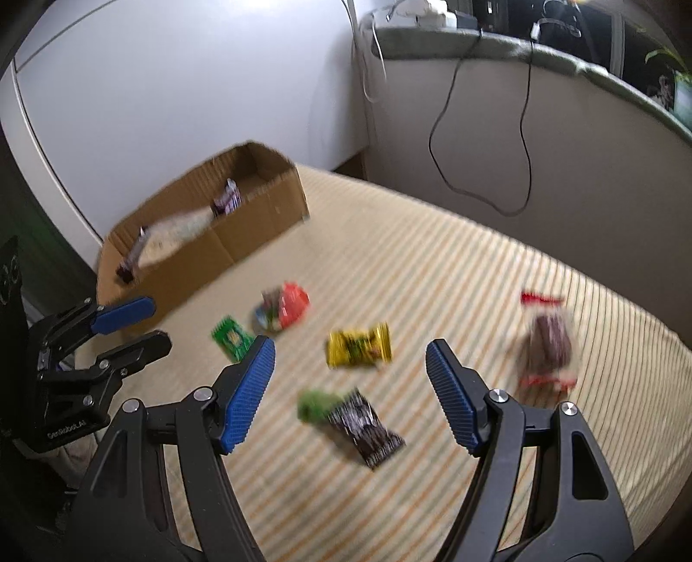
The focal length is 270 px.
* **pixel (259, 71) vs pixel (331, 324) nearer camera:** pixel (331, 324)
* **depth order pixel (440, 320) vs pixel (546, 337) - farther:** pixel (440, 320)
* **range to pixel (235, 379) (cm):** 8.1
* **distance from camera to the yellow packet at (359, 348) (cm):** 18.2
